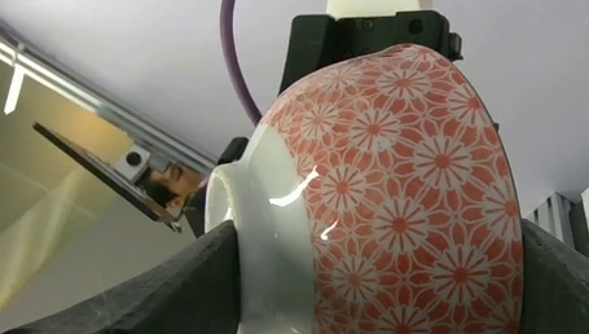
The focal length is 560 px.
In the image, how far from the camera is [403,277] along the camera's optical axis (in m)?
0.121

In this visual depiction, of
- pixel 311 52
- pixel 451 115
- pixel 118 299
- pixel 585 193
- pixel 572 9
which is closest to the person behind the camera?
pixel 118 299

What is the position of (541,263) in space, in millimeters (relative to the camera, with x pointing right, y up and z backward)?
(48, -19, -103)

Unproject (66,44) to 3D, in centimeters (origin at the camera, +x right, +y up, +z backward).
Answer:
(-34.6, 18.9, -92.0)

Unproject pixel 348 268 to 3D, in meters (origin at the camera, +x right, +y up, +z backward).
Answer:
(0.012, -0.023, -0.125)

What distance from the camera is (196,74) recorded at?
2.872 feet

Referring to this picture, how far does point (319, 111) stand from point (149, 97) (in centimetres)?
82.9

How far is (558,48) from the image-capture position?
0.680 metres

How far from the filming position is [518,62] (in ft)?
2.320

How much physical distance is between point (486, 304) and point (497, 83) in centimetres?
67.3

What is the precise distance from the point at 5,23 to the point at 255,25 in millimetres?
409

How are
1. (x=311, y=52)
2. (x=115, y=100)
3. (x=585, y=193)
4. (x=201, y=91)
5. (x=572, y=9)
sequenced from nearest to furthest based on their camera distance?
(x=311, y=52)
(x=572, y=9)
(x=585, y=193)
(x=201, y=91)
(x=115, y=100)

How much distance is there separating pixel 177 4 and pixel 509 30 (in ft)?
1.506

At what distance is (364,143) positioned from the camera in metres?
0.130

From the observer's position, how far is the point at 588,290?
3.31 inches

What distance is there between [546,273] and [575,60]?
26.84 inches

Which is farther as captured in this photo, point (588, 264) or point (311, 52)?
point (311, 52)

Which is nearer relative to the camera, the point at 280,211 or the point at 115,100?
the point at 280,211

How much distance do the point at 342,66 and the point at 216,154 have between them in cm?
81.3

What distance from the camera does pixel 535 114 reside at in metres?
0.739

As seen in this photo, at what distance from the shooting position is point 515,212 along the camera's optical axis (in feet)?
0.389

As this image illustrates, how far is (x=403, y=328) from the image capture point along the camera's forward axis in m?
0.124
